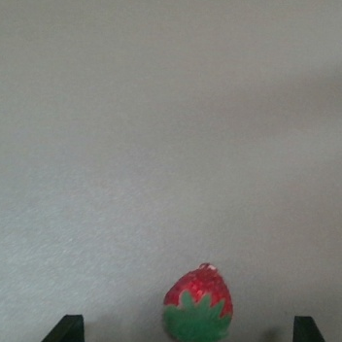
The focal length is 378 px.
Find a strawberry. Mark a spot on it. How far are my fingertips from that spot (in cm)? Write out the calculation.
Where the fingertips would meet: pixel (189, 326), depth ≈ 16.4 cm
Strawberry: pixel (198, 306), depth ≈ 16.1 cm
Forward = object depth − fingertip depth = 16.1 − 16.4 = -0.3 cm
Right of the fingertips ≈ 0.4 cm
Down from the fingertips ≈ -1.0 cm
Total distance = √(forward² + right² + down²) = √((-0.3)² + 0.4² + (-1.0)²) = 1.1 cm
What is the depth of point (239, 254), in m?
0.193
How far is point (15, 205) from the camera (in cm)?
17.6
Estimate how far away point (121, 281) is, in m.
0.177
